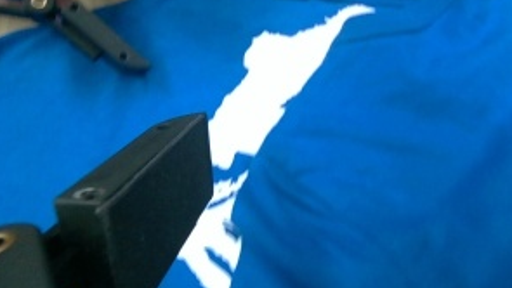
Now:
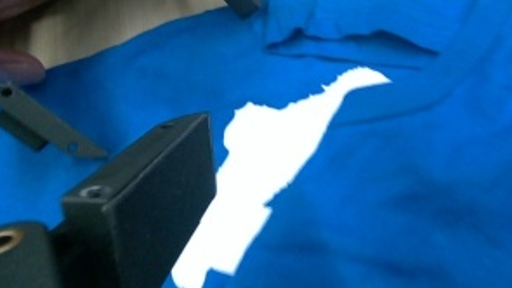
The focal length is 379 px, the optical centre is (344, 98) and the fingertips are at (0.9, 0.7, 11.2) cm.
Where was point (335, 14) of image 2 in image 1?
out of view
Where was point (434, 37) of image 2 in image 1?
out of view
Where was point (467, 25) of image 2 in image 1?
out of view
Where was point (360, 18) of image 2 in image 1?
out of view
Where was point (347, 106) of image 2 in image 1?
[346, 30]
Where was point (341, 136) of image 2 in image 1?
[341, 53]
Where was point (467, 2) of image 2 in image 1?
out of view
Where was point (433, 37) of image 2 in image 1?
out of view
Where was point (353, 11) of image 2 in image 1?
out of view
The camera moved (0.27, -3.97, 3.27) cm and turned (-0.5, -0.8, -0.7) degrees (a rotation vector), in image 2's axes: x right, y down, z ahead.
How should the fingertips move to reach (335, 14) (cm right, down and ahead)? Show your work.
Same point in image 1: out of view, so can't triangulate
Estimated depth ≈ 19.2 cm
Right of the camera = (x - centre x) × depth / focal length = (335 - 344) × 19.2 / 379 = -0.5 cm
Down from the camera = (y - centre y) × depth / focal length = (14 - 98) × 19.2 / 379 = -4.3 cm
From the fingertips = (right, down, depth) - fingertips = (-0.5, -4.3, 19.2) - (0.9, 0.7, 11.2) = (-1.4, -5.0, 8.0) cm
Would the fingertips close on that exact spot? no
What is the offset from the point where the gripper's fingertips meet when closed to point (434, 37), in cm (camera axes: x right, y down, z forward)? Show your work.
Same point in image 1: out of view, so can't triangulate
Estimated depth ≈ 18.1 cm
Right of the camera = (x - centre x) × depth / focal length = (434 - 344) × 18.1 / 379 = 4.3 cm
Down from the camera = (y - centre y) × depth / focal length = (37 - 98) × 18.1 / 379 = -2.9 cm
From the fingertips = (right, down, depth) - fingertips = (4.3, -2.9, 18.1) - (0.9, 0.7, 11.2) = (3.4, -3.6, 6.9) cm
Would the fingertips close on that exact spot? no
